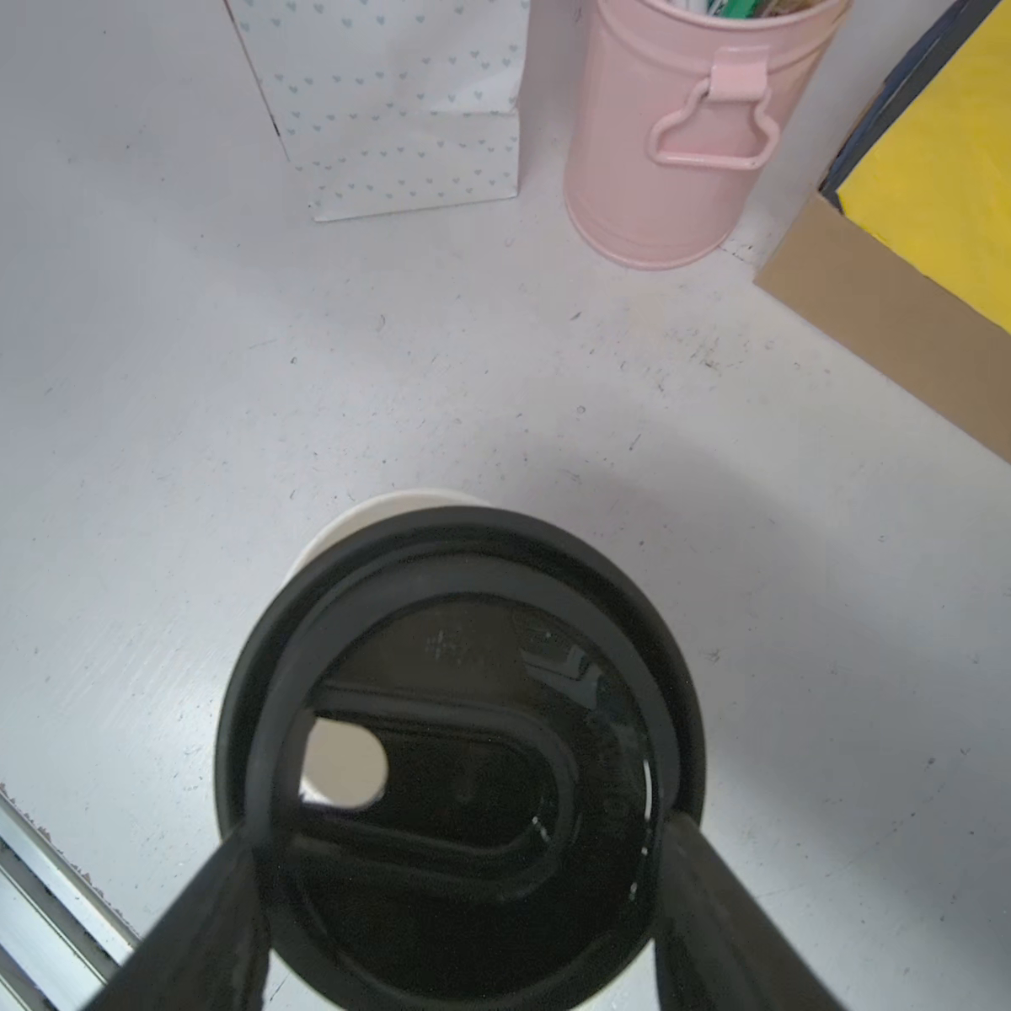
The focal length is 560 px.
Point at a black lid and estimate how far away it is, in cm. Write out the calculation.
Pixel: (458, 629)
Opposite edges: (216, 757), (703, 757)
Size in the image = 703 − 216 = 487 px
Physical size ≈ 8.7 cm
Distance = focal length × physical size ÷ size in the image = 560 × 8.7 ÷ 487 = 10.0 cm
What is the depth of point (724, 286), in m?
0.280
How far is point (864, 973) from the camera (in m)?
0.221
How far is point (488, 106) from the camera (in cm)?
23.9
